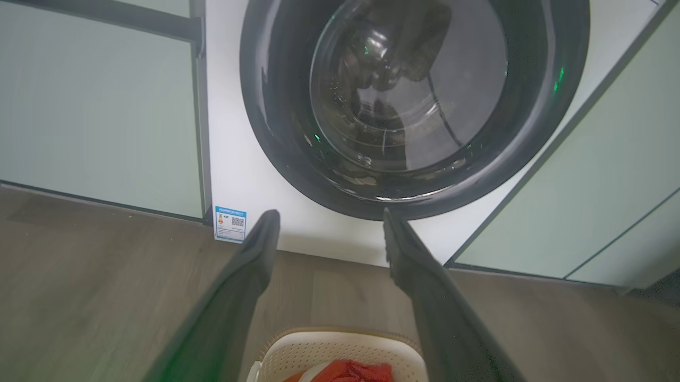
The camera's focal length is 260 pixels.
Input: What depth does the camera see point (161, 239) at? In inches, please. Leave out the unit.
Output: 24.8
Input: please estimate depth for point (586, 347)
In inches, please. Leave out the unit.
Output: 27.9
Input: Say which is more distant from the camera: point (57, 307) or point (173, 61).
Output: point (57, 307)
Input: Point (476, 228) to point (161, 239), how far? In inches, please. Leave out the unit.
Output: 29.9
Input: Relative to point (476, 228), how far back does point (615, 278) sit? In inches, please. Leave out the unit.
Output: 6.7
